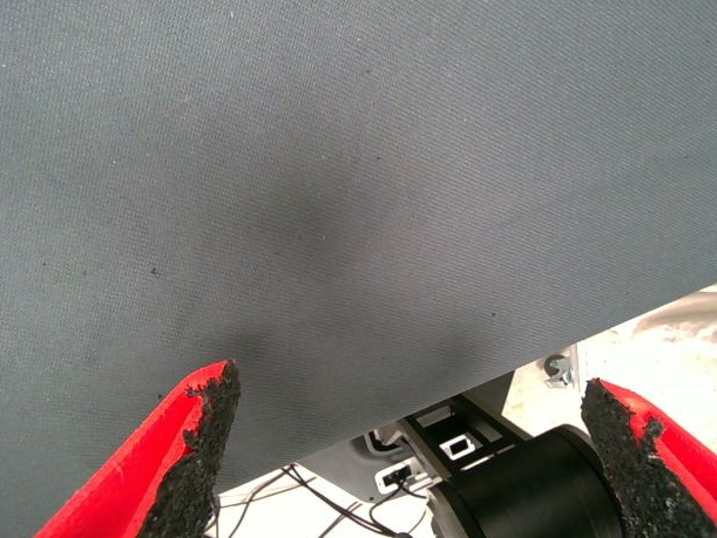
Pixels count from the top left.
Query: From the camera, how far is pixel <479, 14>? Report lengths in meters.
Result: ~0.130 meters
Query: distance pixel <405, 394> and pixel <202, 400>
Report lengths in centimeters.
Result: ~9.5 centimeters
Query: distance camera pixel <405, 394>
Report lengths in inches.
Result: ~6.4 inches
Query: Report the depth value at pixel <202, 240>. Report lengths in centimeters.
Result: ~12.7 centimeters
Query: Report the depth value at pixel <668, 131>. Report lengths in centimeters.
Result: ~16.0 centimeters
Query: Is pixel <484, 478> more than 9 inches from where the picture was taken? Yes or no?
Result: Yes
